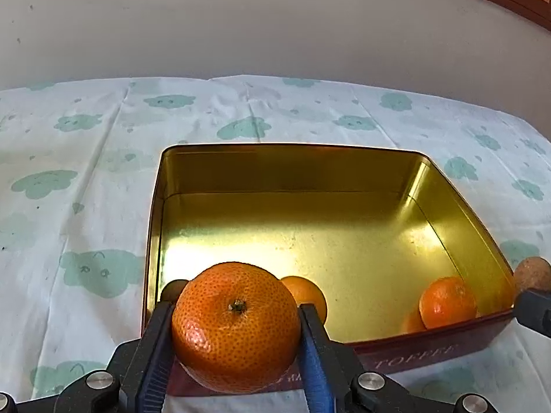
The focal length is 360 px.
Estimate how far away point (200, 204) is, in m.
0.299
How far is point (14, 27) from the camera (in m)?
0.528
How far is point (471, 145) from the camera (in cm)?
43.2
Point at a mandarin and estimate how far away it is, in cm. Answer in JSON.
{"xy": [235, 325], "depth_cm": 9.6}
